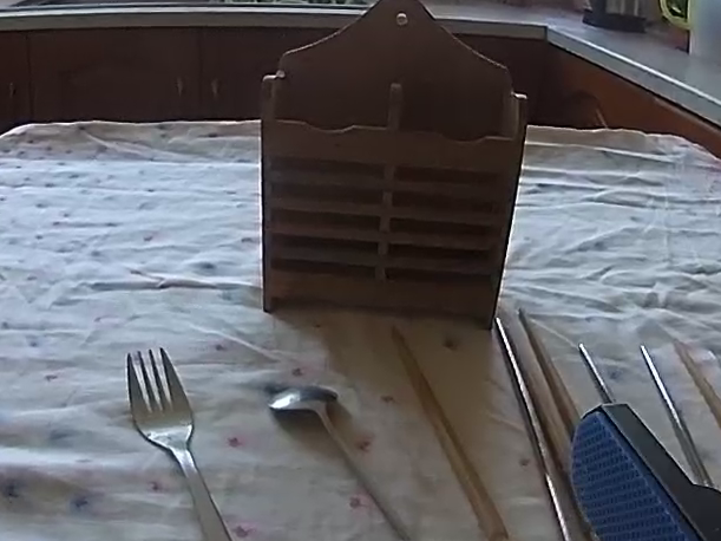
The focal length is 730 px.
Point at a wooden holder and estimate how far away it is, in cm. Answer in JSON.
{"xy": [391, 132], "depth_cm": 38.9}
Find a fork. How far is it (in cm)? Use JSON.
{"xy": [161, 409], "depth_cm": 34.0}
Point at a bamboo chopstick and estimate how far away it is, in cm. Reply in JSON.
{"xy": [476, 489], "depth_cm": 28.9}
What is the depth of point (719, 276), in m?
0.472
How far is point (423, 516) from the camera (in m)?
0.277
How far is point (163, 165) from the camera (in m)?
0.674
